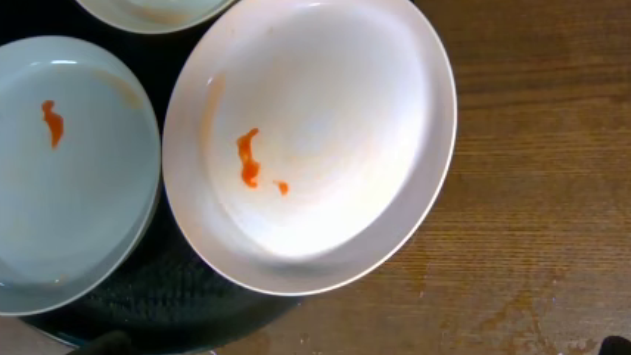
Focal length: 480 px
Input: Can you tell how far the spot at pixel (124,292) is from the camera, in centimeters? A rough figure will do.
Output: 34 centimeters
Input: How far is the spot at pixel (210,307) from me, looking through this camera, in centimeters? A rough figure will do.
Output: 31 centimeters
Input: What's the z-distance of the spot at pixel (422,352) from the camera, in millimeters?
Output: 273 millimeters
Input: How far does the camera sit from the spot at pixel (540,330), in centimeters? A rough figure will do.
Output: 25 centimeters
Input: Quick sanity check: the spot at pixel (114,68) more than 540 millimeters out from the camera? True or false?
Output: False
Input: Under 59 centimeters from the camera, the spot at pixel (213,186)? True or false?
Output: True
